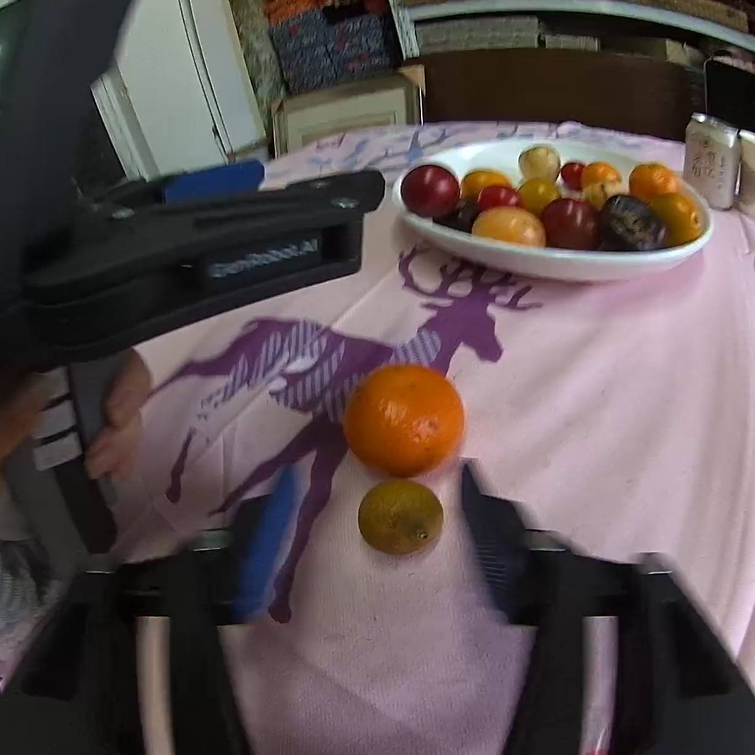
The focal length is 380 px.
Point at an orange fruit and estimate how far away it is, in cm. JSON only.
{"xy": [402, 422], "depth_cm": 13.1}
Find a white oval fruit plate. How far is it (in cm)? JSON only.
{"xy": [537, 262], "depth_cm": 18.2}
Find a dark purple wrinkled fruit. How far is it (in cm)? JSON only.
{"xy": [630, 226], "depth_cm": 16.4}
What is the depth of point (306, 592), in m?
0.123
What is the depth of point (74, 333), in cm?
6.0
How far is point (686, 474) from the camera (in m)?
0.114
